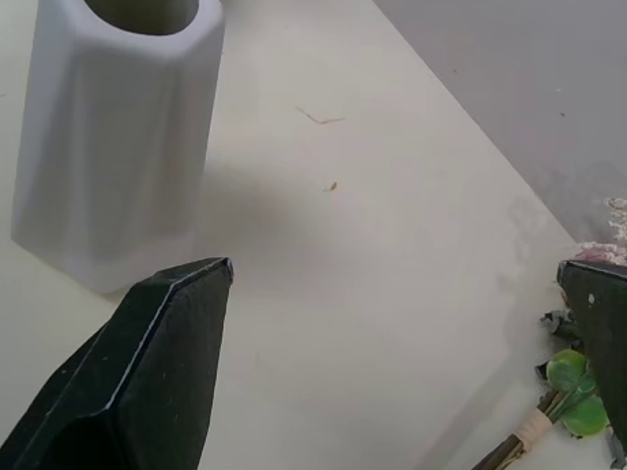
> Measure point (154, 230) to point (136, 71), straight line. Answer in cm. Format: JSON
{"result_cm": 8.8}
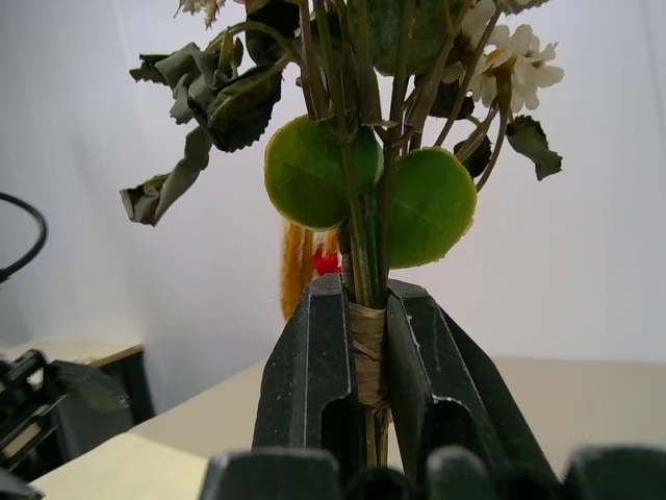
> Measure point (272, 44) to point (630, 54), straight line. Answer in cm. Format: JSON
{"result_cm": 64.5}
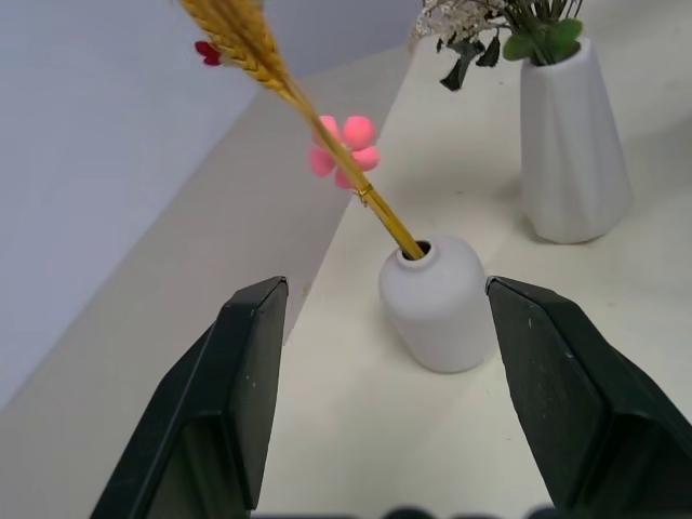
> Measure point (77, 276) to point (570, 96), straight line. Answer in cm. Format: JSON
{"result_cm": 68.3}
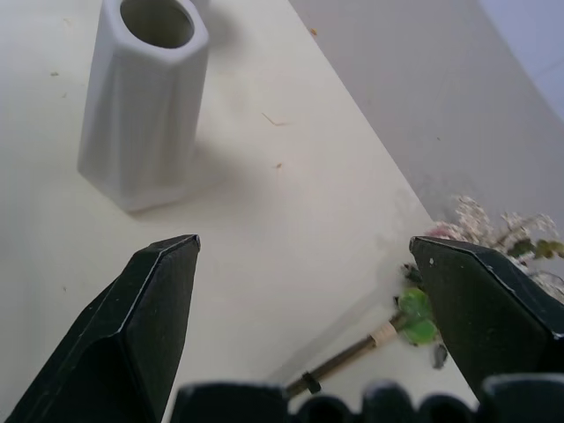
> Measure point (159, 396) to point (181, 47), straight line. Answer in cm. Format: JSON
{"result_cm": 13.5}
